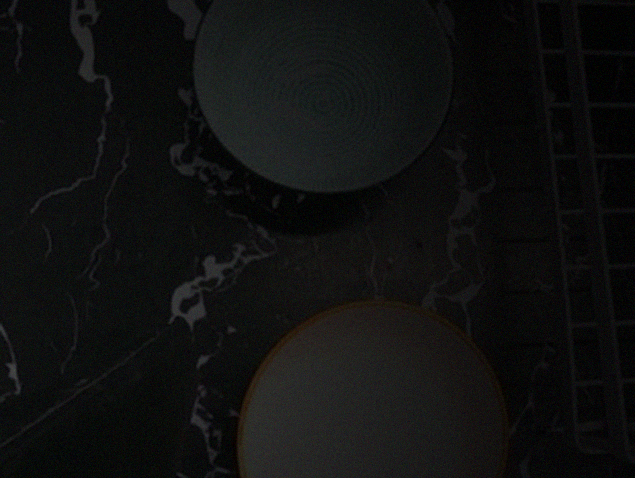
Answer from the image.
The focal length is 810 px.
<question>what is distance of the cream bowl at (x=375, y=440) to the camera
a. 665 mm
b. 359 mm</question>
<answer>b</answer>
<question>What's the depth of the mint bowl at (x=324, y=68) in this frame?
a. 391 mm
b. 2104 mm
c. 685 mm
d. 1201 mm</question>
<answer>a</answer>
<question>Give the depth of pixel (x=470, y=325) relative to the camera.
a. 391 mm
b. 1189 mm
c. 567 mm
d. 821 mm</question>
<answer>a</answer>
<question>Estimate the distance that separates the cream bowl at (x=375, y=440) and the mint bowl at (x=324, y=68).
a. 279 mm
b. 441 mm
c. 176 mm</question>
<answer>c</answer>
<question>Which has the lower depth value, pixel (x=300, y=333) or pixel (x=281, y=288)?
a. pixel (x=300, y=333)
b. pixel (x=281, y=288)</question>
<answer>a</answer>
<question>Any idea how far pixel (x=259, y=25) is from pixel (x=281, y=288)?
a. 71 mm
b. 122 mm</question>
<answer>b</answer>
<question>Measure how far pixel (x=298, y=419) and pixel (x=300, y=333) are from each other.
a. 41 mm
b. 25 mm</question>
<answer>a</answer>
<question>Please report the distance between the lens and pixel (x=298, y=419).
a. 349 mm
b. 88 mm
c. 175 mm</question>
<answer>a</answer>
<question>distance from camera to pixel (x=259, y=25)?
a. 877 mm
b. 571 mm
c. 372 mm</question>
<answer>c</answer>
